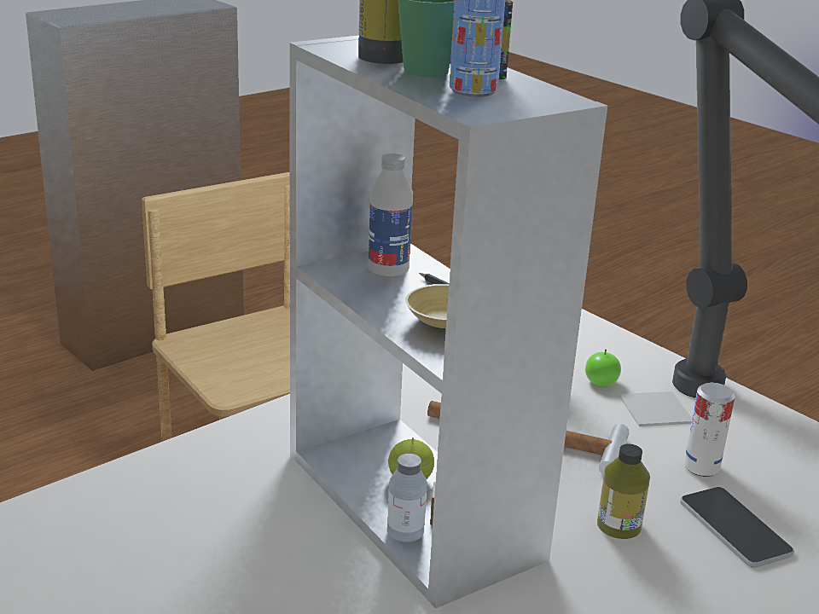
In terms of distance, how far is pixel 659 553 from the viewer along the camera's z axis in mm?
1477

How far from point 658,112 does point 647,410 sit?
5.19 metres

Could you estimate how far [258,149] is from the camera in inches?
225.87

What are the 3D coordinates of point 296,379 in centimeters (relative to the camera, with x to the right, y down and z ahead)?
(-15.9, 10.1, 156.8)

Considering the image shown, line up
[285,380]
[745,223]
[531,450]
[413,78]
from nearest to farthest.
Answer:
1. [413,78]
2. [531,450]
3. [285,380]
4. [745,223]

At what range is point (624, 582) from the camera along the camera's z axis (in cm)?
142.1

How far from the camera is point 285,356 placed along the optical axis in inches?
112.66

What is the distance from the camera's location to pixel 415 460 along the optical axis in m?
1.42

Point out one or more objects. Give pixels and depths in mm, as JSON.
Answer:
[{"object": "bottle", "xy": [624, 494], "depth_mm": 1470}]

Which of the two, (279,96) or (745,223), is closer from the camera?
(745,223)

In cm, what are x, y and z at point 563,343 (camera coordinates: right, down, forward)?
(17.9, 4.2, 129.7)

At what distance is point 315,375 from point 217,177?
7.338ft

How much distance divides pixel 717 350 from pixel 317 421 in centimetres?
67.8

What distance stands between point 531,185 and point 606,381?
2.448 ft

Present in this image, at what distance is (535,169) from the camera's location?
3.813 ft

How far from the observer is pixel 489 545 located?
4.497 feet

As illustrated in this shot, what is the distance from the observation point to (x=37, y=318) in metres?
3.97

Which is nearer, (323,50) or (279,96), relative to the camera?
(323,50)
